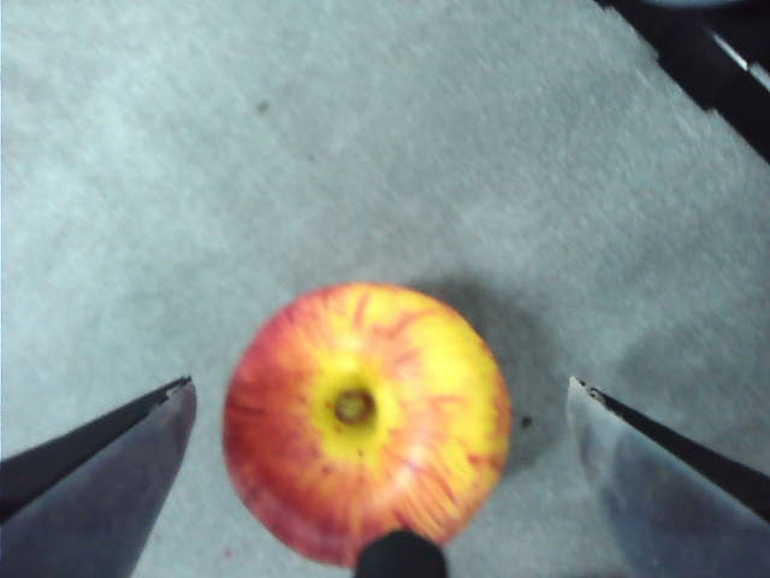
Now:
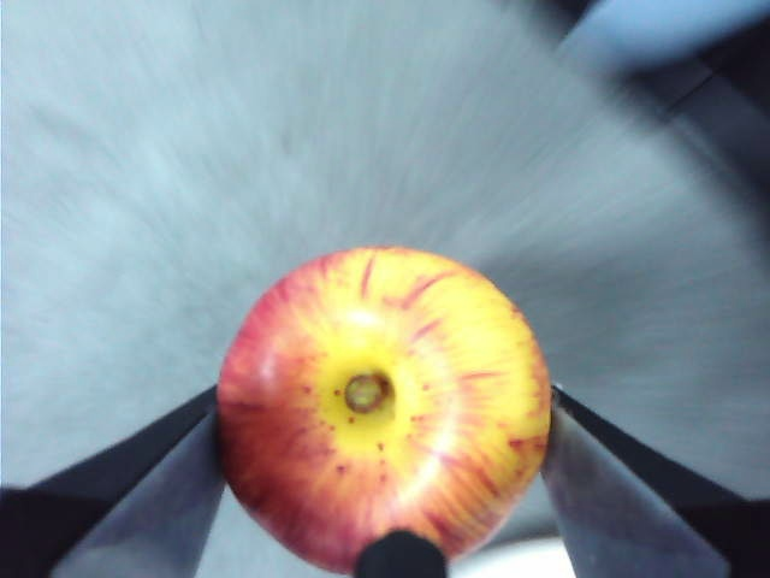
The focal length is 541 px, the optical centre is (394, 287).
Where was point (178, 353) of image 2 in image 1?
[125, 344]
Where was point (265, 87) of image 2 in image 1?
[243, 43]
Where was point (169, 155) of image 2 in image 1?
[129, 116]
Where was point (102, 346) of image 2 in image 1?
[41, 330]
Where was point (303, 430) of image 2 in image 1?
moved
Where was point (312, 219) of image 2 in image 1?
[287, 199]
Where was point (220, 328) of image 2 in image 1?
[175, 318]
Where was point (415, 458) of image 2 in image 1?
moved
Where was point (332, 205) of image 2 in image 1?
[312, 184]
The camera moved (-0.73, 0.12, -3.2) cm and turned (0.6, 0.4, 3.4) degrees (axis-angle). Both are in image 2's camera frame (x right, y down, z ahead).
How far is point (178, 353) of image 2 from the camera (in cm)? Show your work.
Same point in image 1: (125, 344)
Lens distortion: small
With the camera's turn undone = (125, 344) rotated by (-0.6, -0.4, -3.4) degrees = (124, 366)
Shift in x = 124 - 178 = -54 px
Pixels from centre = 124 - 394 = -270 px
Depth = (focal length · move right - pixels from centre · move ahead) / shift = (541 · (-0.73) - (-270) · (-3.2)) / (-54) = (-394.93 - 864) / (-54) = -1258.93 / (-54) = 23.3 cm
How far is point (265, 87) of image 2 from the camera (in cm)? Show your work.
Same point in image 1: (243, 43)
Lens distortion: small
With the camera's turn undone = (243, 43) rotated by (-0.6, -0.4, -3.4) degrees = (226, 59)
Shift in x = 226 - 265 = -39 px
Pixels from centre = 226 - 394 = -168 px
Depth = (focal length · move right - pixels from centre · move ahead) / shift = (541 · (-0.73) - (-168) · (-3.2)) / (-39) = (-394.93 - 537.6) / (-39) = -932.53 / (-39) = 23.9 cm
